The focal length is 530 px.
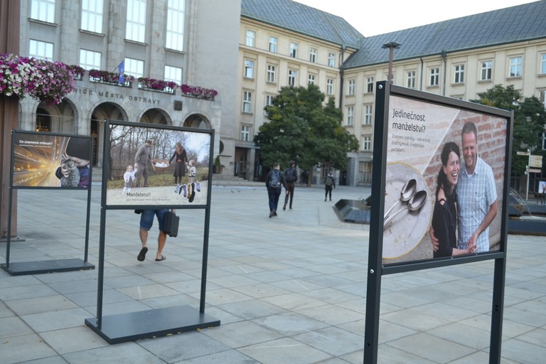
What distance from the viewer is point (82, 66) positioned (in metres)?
38.3

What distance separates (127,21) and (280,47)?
2304cm

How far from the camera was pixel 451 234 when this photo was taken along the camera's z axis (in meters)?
3.49

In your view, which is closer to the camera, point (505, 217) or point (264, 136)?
point (505, 217)

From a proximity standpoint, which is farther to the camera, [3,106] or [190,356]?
[3,106]

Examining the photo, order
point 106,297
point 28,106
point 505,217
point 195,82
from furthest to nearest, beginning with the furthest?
point 195,82
point 28,106
point 106,297
point 505,217

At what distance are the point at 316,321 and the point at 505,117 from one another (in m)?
2.86

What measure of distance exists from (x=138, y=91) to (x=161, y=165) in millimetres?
35121

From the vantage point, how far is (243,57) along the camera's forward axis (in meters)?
56.7

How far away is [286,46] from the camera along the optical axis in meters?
60.3

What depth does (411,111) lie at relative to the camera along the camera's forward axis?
10.3 feet

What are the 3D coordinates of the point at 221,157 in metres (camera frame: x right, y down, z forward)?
(-4.67, -2.22, 47.94)

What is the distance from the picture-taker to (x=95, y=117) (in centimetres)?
4016

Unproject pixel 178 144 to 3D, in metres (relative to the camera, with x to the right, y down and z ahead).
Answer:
(-0.94, -0.37, 5.27)

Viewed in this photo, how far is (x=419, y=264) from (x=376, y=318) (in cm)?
45

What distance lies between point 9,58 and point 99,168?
29.5m

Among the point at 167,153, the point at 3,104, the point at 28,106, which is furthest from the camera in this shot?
the point at 28,106

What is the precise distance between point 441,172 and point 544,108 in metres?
50.5

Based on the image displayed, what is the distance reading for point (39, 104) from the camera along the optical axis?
3625cm

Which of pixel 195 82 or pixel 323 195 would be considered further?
pixel 195 82

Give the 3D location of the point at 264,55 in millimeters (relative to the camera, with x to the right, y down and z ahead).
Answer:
(-975, -13930, 58062)

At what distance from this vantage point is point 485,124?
3.79 m

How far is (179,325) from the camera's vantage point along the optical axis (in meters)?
5.11
